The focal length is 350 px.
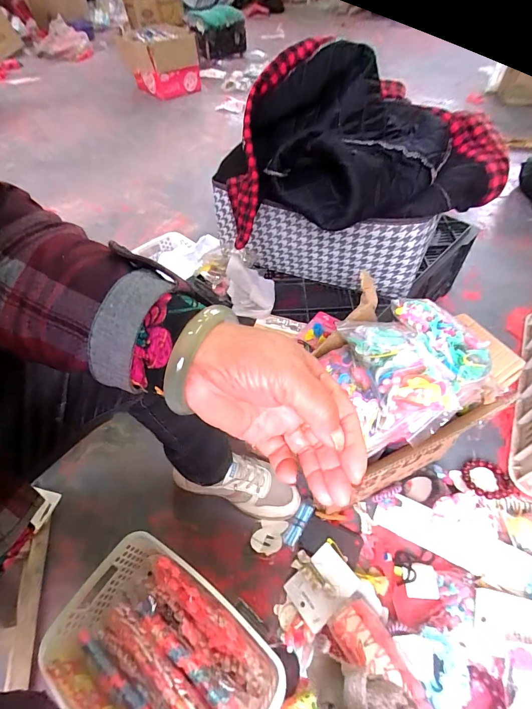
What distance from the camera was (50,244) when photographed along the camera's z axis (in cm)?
23.4

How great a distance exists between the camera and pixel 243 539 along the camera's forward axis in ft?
2.018

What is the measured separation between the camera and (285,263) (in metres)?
0.705

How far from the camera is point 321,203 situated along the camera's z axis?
0.513 metres

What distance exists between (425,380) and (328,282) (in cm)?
35.5

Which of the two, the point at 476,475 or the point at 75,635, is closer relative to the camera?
the point at 75,635

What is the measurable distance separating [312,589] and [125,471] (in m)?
0.409

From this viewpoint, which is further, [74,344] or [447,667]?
[447,667]

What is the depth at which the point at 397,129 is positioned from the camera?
54.6 cm

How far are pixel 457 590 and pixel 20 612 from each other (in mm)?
671

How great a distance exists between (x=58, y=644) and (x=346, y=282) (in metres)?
0.724

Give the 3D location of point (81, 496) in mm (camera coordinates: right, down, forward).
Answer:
(-353, 272, 662)

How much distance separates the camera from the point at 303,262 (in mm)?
676

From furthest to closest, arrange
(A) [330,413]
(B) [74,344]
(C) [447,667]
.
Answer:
(C) [447,667] → (B) [74,344] → (A) [330,413]

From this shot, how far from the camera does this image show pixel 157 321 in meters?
0.209

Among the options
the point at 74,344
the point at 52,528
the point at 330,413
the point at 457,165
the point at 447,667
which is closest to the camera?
the point at 330,413

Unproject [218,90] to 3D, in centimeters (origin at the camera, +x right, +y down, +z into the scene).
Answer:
(-29.5, -164.4, 215.6)

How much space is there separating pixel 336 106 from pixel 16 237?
498 millimetres

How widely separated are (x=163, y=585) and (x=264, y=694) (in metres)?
0.189

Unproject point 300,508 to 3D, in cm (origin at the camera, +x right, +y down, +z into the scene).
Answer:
(6.2, 27.8, 62.2)

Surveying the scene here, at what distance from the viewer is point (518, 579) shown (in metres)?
0.528

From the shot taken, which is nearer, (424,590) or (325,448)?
(325,448)

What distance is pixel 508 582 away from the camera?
0.531m
